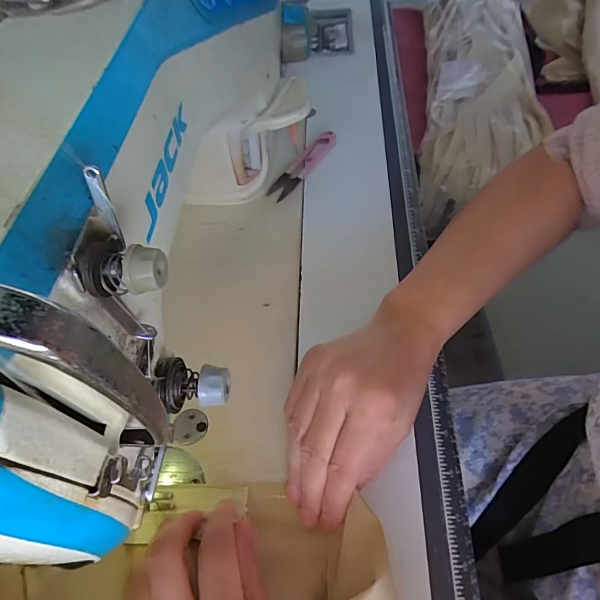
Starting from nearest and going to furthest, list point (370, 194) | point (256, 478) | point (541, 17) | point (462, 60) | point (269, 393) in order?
point (256, 478), point (269, 393), point (370, 194), point (462, 60), point (541, 17)

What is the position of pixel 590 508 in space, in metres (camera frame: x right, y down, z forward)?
(0.229, 0.164, 0.337)

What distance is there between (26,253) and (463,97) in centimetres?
74.7

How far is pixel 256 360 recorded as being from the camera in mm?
331

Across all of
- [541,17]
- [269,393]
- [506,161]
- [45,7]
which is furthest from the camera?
[541,17]

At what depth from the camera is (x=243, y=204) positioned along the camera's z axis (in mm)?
414

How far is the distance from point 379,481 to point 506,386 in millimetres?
274

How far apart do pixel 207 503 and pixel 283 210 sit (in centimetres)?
25.7

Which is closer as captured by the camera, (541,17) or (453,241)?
(453,241)

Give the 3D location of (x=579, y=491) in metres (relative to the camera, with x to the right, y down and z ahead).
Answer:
(0.230, 0.157, 0.353)

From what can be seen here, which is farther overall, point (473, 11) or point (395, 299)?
point (473, 11)

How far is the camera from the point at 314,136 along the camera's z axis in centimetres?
43.5

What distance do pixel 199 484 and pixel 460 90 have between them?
28.10 inches

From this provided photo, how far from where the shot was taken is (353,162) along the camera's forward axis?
458 millimetres

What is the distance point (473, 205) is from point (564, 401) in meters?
0.227

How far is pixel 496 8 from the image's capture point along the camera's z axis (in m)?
0.837

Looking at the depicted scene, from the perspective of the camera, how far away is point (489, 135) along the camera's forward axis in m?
0.664

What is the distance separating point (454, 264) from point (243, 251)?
17.9cm

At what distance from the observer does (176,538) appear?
22.1 cm

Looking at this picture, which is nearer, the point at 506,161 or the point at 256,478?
the point at 256,478

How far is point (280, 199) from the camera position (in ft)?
1.364

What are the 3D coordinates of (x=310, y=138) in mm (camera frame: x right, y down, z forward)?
(11, -163, 433)

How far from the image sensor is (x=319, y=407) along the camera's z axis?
0.811ft
